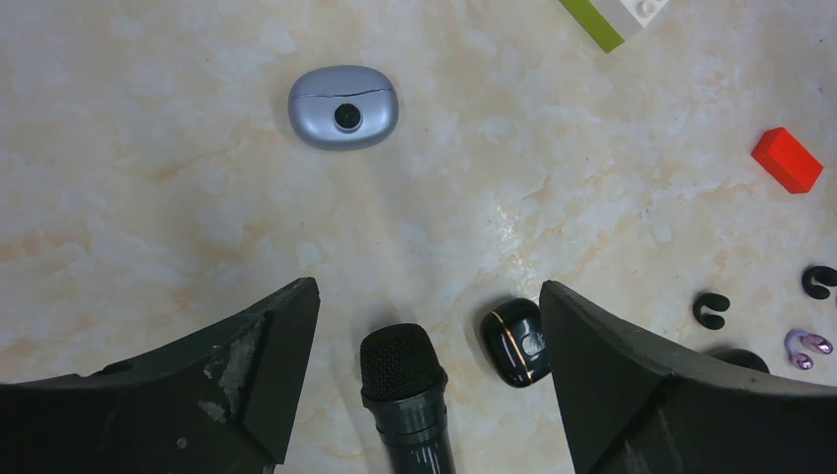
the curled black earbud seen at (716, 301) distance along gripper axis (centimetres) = 8.3
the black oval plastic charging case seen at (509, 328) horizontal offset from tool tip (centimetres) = right: 5.2
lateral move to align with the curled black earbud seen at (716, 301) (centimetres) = right: 21.3
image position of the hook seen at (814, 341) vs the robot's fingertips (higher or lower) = lower
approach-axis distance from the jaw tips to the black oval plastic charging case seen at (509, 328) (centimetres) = 4.5
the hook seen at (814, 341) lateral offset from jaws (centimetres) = right: 30.1
